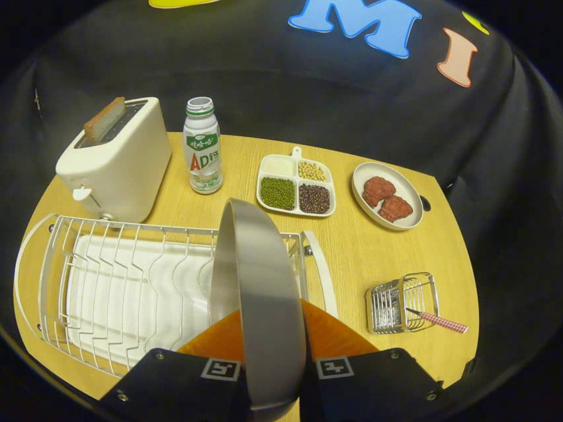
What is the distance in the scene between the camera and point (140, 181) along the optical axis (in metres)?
0.272

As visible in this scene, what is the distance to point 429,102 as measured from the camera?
1.556 feet

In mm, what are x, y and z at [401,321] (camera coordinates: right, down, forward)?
(162, 167, 221)

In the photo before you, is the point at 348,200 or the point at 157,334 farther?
the point at 348,200

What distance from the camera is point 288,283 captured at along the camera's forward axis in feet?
0.300

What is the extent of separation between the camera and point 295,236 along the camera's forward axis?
27.7cm

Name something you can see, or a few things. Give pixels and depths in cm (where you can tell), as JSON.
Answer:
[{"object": "white toaster", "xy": [119, 162], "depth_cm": 20.4}, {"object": "small drink bottle", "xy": [202, 147], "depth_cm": 28.2}, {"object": "small wire basket", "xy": [403, 301]}, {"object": "white wire dish rack", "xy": [116, 284]}, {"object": "red checked handle", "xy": [438, 321], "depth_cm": 19.6}, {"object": "metal plate", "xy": [262, 291], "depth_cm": 8.3}]

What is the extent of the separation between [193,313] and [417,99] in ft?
2.627

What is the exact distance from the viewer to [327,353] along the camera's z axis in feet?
0.234

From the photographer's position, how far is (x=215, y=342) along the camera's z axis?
0.078 metres

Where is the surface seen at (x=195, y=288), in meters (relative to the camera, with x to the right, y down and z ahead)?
(-0.121, 0.124, 0.270)

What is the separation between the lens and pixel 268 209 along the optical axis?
386 millimetres

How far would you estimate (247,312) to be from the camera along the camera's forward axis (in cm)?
7.4

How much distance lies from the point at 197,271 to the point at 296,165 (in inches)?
12.08

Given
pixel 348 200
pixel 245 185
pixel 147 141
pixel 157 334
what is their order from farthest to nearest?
pixel 348 200, pixel 245 185, pixel 147 141, pixel 157 334

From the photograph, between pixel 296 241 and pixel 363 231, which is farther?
pixel 363 231

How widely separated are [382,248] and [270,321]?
370 millimetres

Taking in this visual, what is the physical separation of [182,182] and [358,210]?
0.359 m
